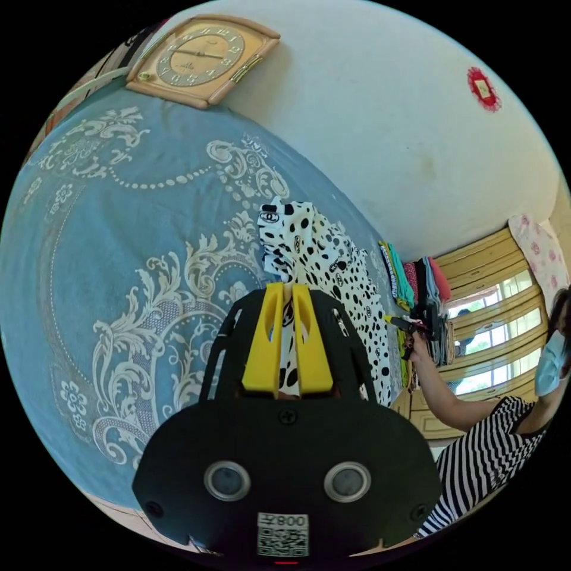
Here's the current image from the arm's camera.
> What depth does the camera see the point at (x=143, y=314) at (cm)?
12.2
> Find the distance between the point at (x=193, y=297) and the camera. Measure in cm.
16.2
> what depth is the point at (x=228, y=300) at
Measure in cm.
19.0
> Quick check: how far is the point at (x=143, y=314) from the point at (x=228, y=300) (cm)?
9.6
> Tell me how far into the scene the point at (x=358, y=183) sits, measured from the camera. Measure in cm.
58.7
